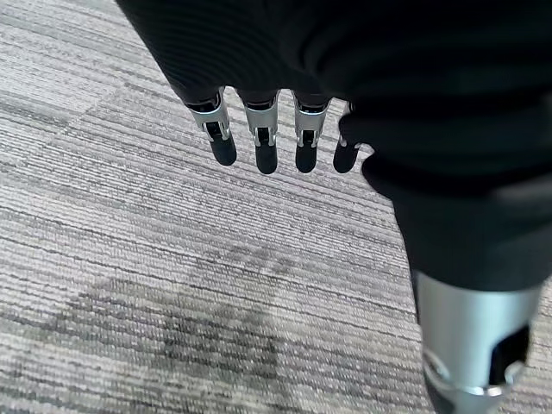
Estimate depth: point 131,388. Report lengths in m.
The estimated depth of point 131,388 from the camera is 0.180 m.

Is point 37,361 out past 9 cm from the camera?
yep

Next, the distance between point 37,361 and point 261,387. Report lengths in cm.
Point 261,387 lies at a distance from point 37,361 of about 15.0 cm.

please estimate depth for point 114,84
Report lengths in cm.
The estimated depth of point 114,84 from the camera is 37.9 cm.

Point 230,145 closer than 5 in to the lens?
nope

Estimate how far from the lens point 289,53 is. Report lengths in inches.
In this image, the depth of point 289,53 is roughly 2.6 in.

